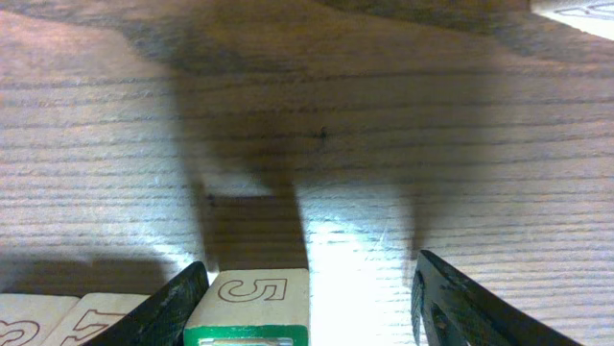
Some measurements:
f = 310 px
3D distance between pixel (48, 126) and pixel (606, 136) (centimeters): 16
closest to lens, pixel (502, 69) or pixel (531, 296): pixel (502, 69)
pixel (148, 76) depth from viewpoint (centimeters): 8
